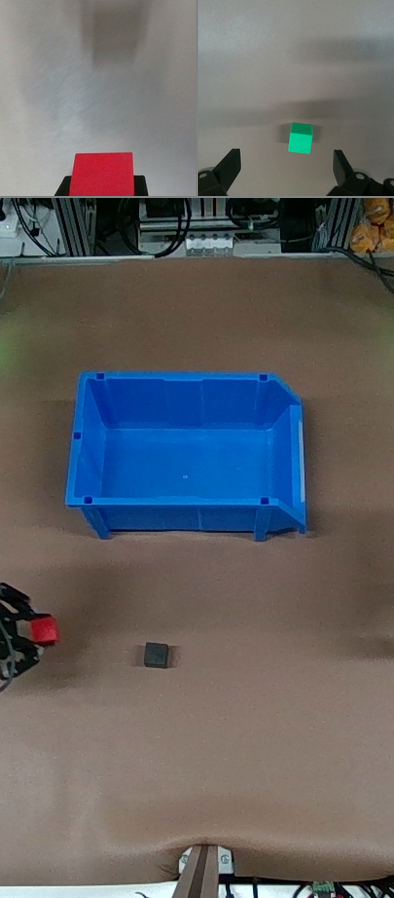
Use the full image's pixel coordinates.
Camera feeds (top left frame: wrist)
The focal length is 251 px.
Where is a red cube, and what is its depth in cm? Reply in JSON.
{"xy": [103, 189], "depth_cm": 13.9}
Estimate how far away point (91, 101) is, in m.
0.240
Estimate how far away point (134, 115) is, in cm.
25.6
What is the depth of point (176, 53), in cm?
22.2
